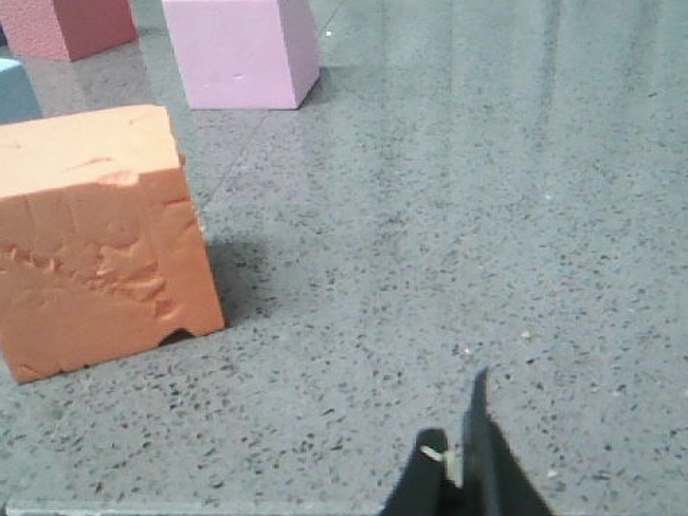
Aligning the TCP with the big orange cube at (101, 273) requires a shift to the left.
The along-axis distance from the fingertips to the big orange cube at (101, 273) works out to 9.7 cm.
